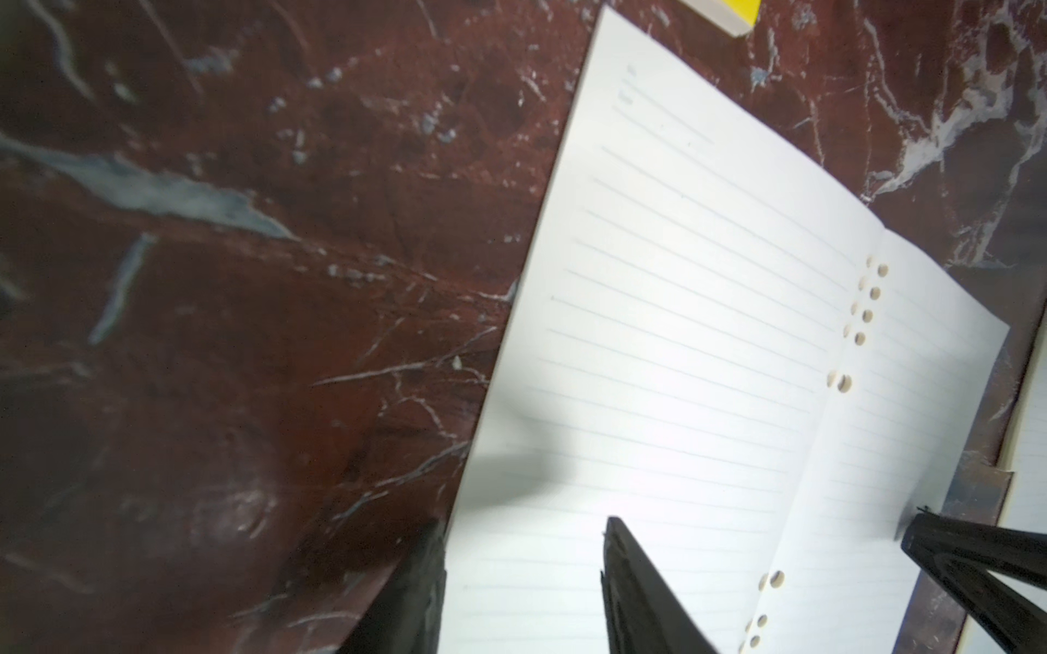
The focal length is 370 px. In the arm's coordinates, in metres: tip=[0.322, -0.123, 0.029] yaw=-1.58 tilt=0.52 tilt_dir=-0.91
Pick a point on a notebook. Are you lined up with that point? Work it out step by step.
Notebook: at (747, 359)
Where the gripper would land: (504, 504)
Offset right in the image ~ 0.096 m
Offset up in the image ~ 0.031 m
Image right, in the arm's axes = (cos(yaw), sin(yaw)) = (cos(-1.58), sin(-1.58)) = (-0.009, -1.000)
Image up, in the arm's axes = (-sin(yaw), cos(yaw)) = (1.000, -0.009)
Move = offset right * image right + offset up * image up = 0.096 * (-0.009, -1.000) + 0.031 * (1.000, -0.009) = (0.030, -0.096) m
Target = tip + move = (0.322, -0.123) + (0.030, -0.096) = (0.352, -0.219) m
Length of the move = sqrt(0.030**2 + (-0.096)**2) = 0.101 m
Lined up (within 0.02 m)? 0.101 >= 0.02, so no
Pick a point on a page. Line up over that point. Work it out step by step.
Page: at (925, 339)
Where the gripper would land: (504, 504)
Offset right in the image ~ 0.224 m
Offset up in the image ~ 0.029 m
Image right, in the arm's axes = (cos(yaw), sin(yaw)) = (cos(-1.58), sin(-1.58)) = (-0.009, -1.000)
Image up, in the arm's axes = (-sin(yaw), cos(yaw)) = (1.000, -0.009)
Move = offset right * image right + offset up * image up = 0.224 * (-0.009, -1.000) + 0.029 * (1.000, -0.009) = (0.027, -0.224) m
Target = tip + move = (0.322, -0.123) + (0.027, -0.224) = (0.349, -0.347) m
Length of the move = sqrt(0.027**2 + (-0.224)**2) = 0.226 m
Lined up before moving (within 0.02 m)? 0.226 >= 0.02, so no
